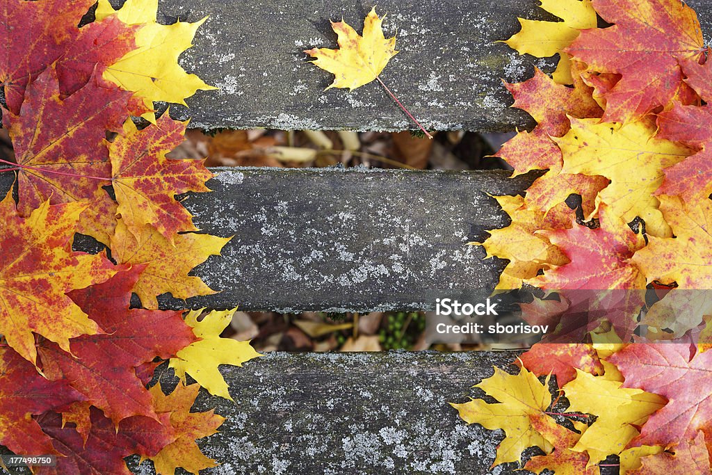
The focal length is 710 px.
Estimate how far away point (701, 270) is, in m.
0.484
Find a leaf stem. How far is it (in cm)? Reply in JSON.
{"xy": [404, 108], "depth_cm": 51.6}
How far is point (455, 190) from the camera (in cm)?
51.9
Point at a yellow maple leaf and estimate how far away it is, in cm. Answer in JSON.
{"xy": [624, 166], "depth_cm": 49.2}
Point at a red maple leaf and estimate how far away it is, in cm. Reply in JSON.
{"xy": [116, 347], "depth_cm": 47.7}
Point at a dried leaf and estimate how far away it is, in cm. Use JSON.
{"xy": [211, 352], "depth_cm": 50.4}
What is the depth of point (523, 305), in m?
0.519
